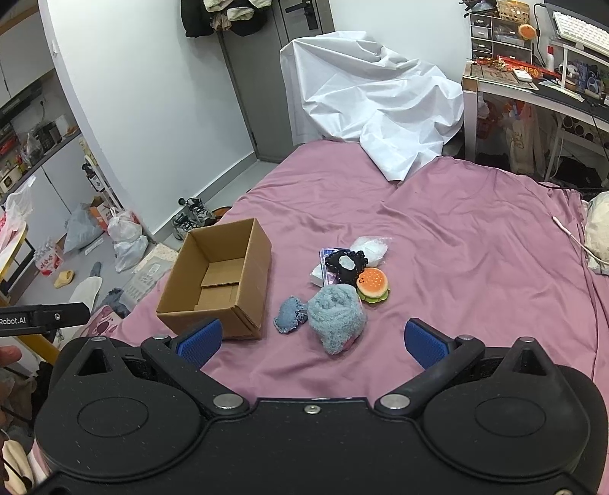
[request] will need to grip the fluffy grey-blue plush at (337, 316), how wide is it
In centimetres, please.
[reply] 7.1 centimetres
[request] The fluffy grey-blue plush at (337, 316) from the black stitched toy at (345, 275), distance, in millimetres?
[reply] 82 millimetres
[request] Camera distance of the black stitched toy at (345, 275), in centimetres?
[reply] 42.4 centimetres
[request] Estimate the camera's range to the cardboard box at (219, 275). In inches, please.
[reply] 21.5 inches
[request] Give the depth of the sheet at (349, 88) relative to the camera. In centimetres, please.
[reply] 85.2 centimetres
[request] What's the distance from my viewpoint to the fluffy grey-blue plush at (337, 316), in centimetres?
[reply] 36.0 centimetres
